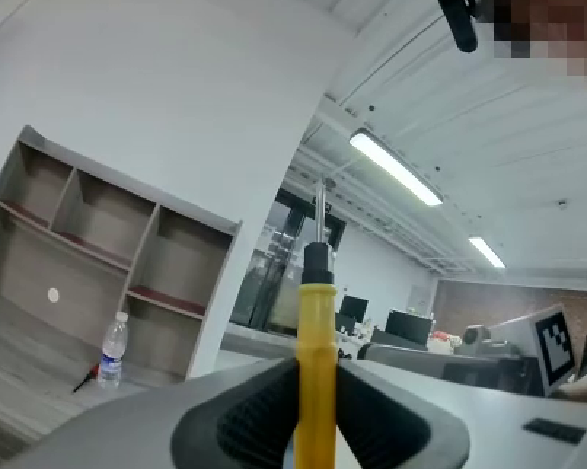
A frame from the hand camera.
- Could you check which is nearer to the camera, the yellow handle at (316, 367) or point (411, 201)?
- The yellow handle at (316, 367), I think.
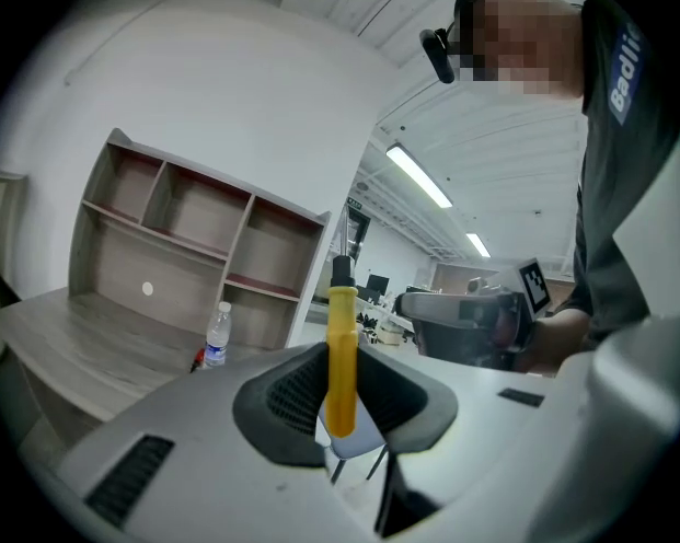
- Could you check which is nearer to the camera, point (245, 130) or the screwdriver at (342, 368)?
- The screwdriver at (342, 368), I think.
